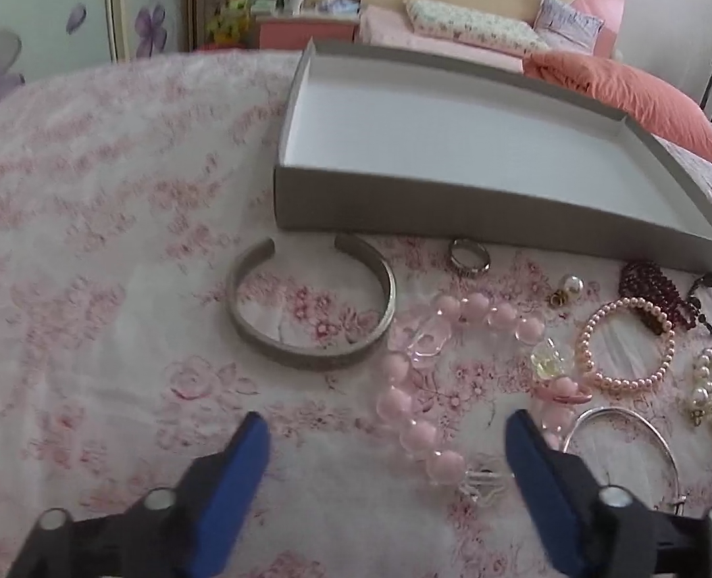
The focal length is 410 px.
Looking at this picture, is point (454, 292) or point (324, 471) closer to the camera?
point (324, 471)

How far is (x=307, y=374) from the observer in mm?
141

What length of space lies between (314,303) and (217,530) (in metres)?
0.103

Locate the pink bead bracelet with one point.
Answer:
(422, 388)

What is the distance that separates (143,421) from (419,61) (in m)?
0.329

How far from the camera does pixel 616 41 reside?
5.857 ft

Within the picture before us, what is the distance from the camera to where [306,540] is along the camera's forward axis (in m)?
0.104

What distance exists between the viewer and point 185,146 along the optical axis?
0.745ft

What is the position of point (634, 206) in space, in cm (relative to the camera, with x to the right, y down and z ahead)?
(20.9, -6.7, 25.1)

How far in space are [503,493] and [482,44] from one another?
1845 mm

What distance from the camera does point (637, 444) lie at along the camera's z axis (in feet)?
0.433

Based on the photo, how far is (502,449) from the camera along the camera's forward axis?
0.128 meters

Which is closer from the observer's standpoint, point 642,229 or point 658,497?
point 658,497

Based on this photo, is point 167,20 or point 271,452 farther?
point 167,20

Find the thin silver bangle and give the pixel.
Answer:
(626, 448)

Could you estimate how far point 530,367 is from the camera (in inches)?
5.98

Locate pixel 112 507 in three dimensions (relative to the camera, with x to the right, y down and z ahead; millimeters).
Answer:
(-81, 68, 99)

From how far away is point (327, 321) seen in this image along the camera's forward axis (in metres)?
0.156

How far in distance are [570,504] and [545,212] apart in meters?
0.147
